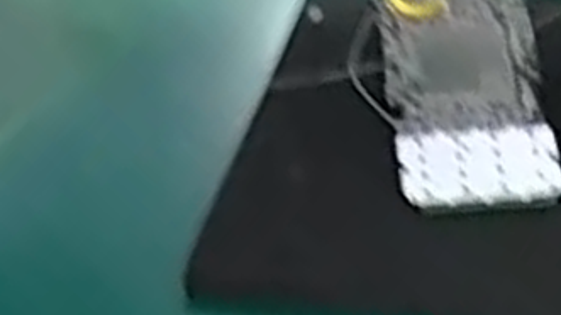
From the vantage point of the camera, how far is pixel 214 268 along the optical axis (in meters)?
0.50

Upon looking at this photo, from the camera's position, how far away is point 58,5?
3.239 feet

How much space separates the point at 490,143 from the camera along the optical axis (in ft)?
1.76

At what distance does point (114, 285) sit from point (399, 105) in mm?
203

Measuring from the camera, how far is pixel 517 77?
0.56m

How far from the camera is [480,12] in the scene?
0.58 metres

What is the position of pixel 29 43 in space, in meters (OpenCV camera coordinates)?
(-0.190, -0.087, 0.990)

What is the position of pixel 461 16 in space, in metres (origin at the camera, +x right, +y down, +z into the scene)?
(0.083, -0.065, 0.580)

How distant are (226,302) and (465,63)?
159 mm

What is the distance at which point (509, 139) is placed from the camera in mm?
537

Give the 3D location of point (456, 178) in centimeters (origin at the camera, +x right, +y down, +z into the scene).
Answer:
(7.3, 0.9, 52.2)

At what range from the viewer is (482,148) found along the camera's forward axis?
1.756 ft

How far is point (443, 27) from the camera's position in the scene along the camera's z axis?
57.6 cm

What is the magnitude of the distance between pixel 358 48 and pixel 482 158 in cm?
10.0

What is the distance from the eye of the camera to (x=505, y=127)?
0.54 m
